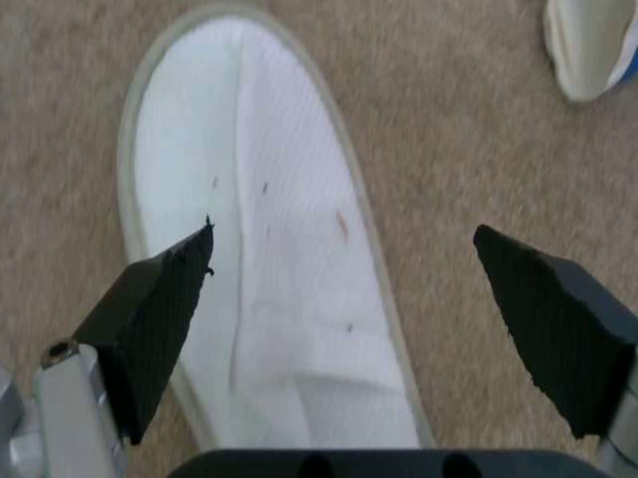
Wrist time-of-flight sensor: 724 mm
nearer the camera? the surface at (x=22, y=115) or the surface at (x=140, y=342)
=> the surface at (x=140, y=342)
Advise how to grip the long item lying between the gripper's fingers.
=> Pinch it gently by its edges.
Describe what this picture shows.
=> A robot gripper with two dark fingers is above a white, slipper-like item with a beige border on brown carpet, with part of another pale item at the top right.
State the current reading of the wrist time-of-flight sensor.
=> The wrist time-of-flight sensor reads 724 mm.
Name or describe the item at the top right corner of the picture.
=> Pale, hollow item with a blue part
